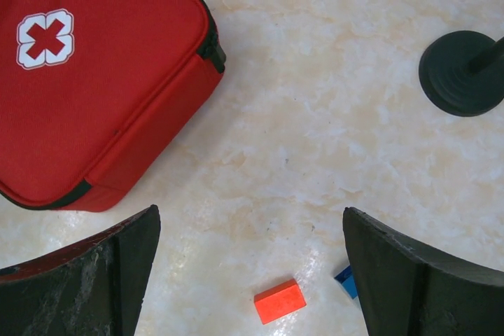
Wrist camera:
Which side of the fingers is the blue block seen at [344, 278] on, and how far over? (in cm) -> 9.7 right
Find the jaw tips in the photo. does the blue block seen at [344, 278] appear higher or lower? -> lower
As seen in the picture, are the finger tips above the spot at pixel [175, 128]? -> no
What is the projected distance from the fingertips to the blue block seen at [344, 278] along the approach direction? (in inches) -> 1.6
